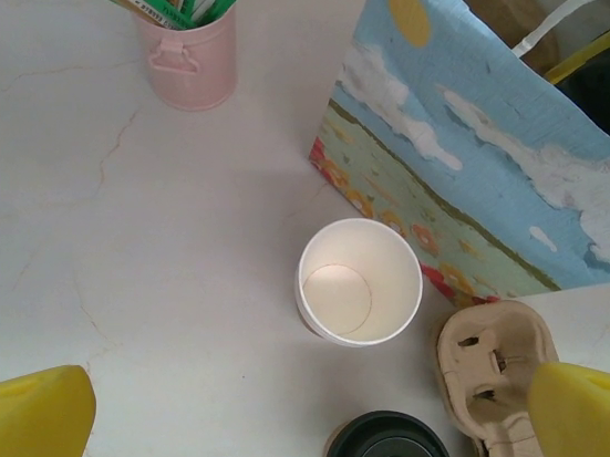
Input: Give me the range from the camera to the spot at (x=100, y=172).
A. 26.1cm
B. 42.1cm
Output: B
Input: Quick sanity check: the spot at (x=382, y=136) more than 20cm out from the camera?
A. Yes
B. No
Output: A
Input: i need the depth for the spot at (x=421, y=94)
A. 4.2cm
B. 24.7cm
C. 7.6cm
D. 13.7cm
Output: B
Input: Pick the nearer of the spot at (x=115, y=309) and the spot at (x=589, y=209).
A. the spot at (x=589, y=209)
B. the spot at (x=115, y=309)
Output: A
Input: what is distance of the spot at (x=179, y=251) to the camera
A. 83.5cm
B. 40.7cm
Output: B
